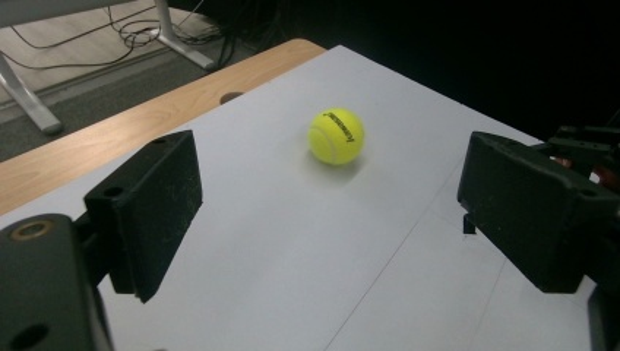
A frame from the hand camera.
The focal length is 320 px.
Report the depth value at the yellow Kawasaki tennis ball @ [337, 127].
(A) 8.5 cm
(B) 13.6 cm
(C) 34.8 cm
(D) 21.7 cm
(C)

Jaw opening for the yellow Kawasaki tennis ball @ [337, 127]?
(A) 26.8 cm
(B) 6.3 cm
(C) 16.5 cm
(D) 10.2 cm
(B)

